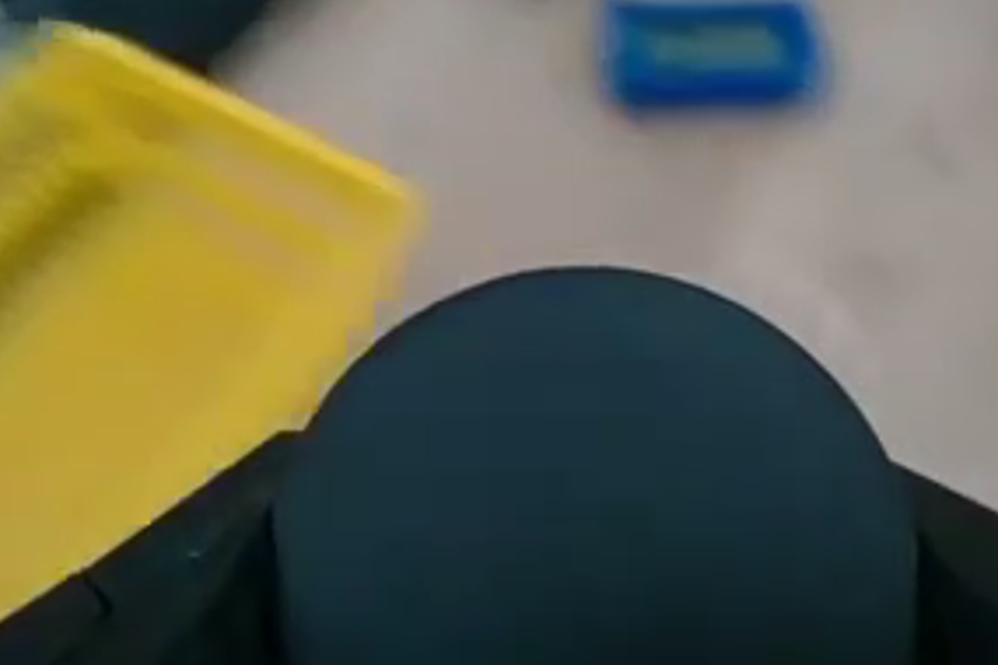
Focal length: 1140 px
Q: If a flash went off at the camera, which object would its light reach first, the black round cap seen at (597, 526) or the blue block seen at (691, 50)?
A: the black round cap
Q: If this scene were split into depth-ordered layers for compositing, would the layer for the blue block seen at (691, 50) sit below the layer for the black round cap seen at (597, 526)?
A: yes
